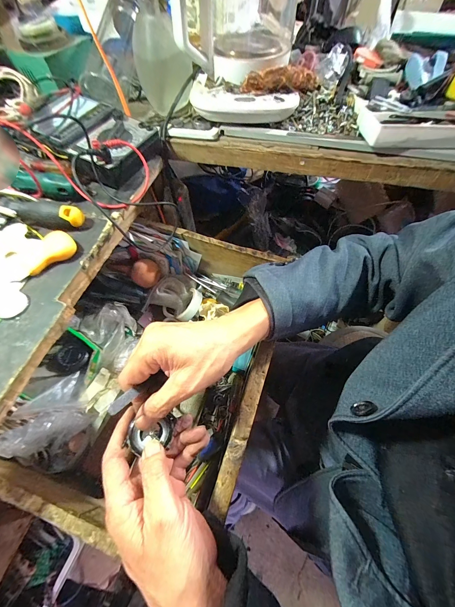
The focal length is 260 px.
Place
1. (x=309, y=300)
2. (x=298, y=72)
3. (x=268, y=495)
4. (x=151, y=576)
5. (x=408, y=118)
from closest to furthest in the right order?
(x=151, y=576) < (x=309, y=300) < (x=408, y=118) < (x=298, y=72) < (x=268, y=495)

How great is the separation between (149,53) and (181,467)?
548 millimetres

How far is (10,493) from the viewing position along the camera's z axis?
10.23 inches

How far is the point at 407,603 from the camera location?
19.6 centimetres

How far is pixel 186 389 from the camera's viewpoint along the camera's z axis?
231 millimetres

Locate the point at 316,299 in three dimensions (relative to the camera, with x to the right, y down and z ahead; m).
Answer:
(0.103, -0.005, 0.296)

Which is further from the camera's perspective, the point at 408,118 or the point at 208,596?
the point at 408,118

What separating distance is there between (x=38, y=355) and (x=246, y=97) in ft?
1.463

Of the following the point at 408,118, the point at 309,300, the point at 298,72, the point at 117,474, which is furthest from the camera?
the point at 298,72

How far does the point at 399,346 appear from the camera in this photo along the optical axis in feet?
0.784

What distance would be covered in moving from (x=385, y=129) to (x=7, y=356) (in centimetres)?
50.6

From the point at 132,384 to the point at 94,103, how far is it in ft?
1.352

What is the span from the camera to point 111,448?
0.759ft

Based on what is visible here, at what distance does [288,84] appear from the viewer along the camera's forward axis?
385 millimetres

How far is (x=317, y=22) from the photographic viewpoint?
1.393 feet

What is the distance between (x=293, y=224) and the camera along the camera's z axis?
733 mm

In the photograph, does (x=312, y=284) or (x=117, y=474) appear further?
(x=312, y=284)

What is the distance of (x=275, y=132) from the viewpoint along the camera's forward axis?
1.264ft

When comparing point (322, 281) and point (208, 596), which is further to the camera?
point (322, 281)

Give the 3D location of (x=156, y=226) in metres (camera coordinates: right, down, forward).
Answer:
(-0.121, -0.131, 0.434)

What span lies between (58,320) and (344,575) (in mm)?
333

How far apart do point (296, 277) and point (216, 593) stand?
28.6cm

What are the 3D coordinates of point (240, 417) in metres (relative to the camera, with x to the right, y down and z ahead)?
(0.015, 0.129, 0.291)
